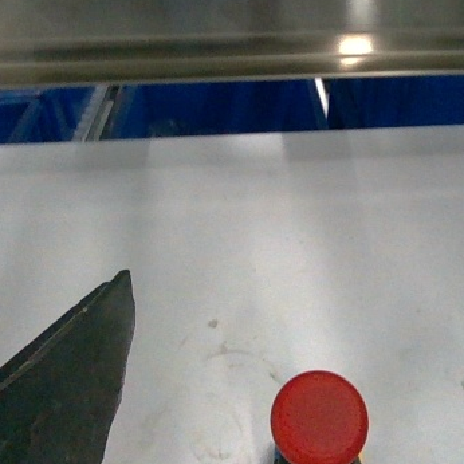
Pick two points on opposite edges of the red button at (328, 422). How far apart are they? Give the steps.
Physical span ≈ 3.6 cm
Edge pixels: (271, 422), (368, 422)
Apparent span = 368 - 271 = 97 px
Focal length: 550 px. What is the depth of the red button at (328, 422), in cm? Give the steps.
Distance from the camera = focal length * physical span / apparent span = 550 * 3.6 / 97 = 20.4 cm
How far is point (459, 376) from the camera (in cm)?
29.8
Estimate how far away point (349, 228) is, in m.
0.371
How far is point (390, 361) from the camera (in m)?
0.303
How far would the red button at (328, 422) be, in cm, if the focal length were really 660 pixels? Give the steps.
Distance from the camera = focal length * physical span / apparent span = 660 * 3.6 / 97 = 24.5 cm
